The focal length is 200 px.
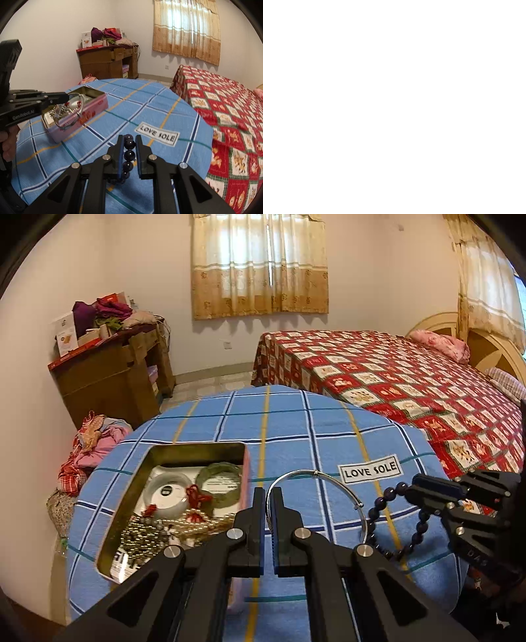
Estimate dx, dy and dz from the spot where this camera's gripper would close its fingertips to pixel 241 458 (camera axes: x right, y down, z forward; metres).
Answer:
(-0.032, -0.011, 0.142)

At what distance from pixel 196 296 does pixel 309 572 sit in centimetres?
223.0

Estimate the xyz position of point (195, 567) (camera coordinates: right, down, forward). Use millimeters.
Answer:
(-26, 47, 62)

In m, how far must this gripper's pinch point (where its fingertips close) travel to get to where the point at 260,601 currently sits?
0.12

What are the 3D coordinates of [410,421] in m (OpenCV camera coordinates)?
(0.324, -0.044, 0.363)

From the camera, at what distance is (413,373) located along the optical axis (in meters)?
0.64

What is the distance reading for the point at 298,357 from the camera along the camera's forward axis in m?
0.76

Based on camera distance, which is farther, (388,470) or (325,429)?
(325,429)

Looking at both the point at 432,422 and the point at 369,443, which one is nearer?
the point at 369,443

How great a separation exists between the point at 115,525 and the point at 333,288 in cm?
266.2

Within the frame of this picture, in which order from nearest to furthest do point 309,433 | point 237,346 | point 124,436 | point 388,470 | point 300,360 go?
point 388,470 < point 309,433 < point 300,360 < point 124,436 < point 237,346

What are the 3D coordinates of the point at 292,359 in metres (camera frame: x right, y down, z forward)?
(0.115, -0.352, 0.816)

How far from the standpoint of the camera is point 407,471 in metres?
0.24

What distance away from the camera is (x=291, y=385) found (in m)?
0.90

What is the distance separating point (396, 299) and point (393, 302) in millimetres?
90

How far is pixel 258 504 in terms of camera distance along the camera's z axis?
3.99 inches

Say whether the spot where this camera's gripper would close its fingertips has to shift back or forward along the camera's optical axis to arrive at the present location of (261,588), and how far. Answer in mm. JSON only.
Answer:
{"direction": "forward", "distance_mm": 27}

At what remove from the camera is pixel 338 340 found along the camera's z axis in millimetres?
1040

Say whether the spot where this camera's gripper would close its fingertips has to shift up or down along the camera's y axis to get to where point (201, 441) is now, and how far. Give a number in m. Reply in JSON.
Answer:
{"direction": "up", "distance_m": 0.034}

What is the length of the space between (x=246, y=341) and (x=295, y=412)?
6.626ft

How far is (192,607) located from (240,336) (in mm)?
2328

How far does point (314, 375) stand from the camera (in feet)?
2.12

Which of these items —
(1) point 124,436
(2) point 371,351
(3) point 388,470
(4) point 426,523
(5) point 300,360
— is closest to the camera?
(4) point 426,523

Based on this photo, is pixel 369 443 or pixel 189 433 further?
pixel 189 433

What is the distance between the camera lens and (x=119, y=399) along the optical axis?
0.96 meters

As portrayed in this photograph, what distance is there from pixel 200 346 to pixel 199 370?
11.90 inches

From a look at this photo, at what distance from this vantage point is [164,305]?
1.55 metres
